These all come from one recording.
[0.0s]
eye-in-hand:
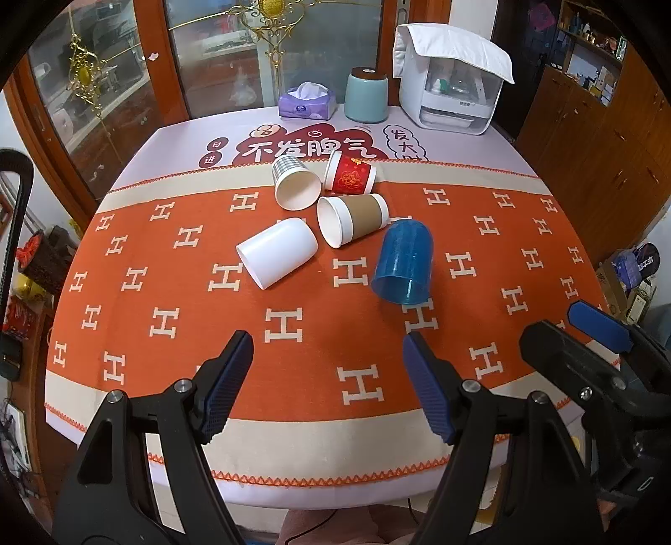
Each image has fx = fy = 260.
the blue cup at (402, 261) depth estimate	29 centimeters
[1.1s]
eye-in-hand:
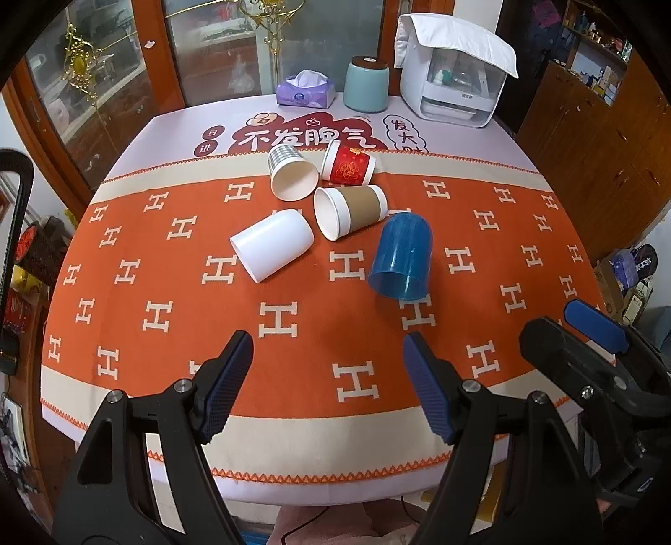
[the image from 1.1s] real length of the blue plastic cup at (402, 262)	11 centimeters
